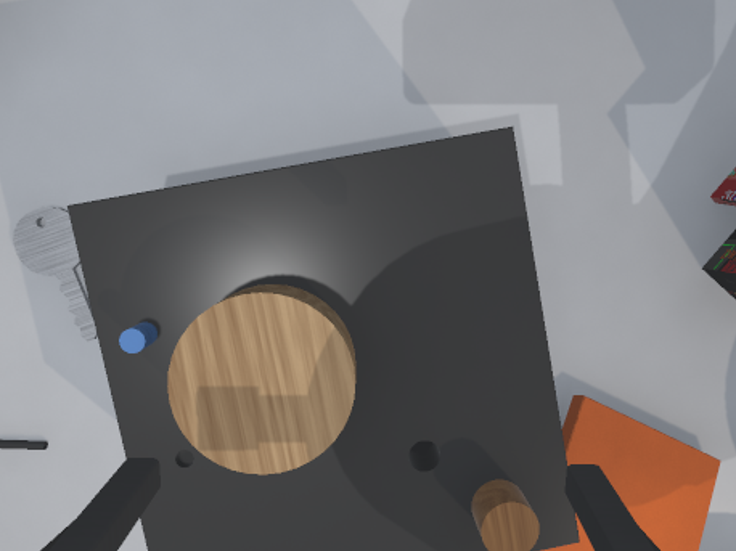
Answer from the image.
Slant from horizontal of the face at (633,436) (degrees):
19 degrees
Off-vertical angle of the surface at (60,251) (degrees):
90 degrees
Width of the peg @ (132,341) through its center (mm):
7 mm
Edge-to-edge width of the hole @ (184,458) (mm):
6 mm
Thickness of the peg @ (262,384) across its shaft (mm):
49 mm
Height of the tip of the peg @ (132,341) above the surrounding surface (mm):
10 mm
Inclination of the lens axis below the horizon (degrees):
84 degrees
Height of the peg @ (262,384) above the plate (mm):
20 mm
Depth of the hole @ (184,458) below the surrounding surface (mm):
3 mm
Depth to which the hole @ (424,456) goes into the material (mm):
15 mm
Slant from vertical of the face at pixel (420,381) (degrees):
90 degrees
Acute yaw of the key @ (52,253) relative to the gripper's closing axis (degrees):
78 degrees
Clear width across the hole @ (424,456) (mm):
10 mm
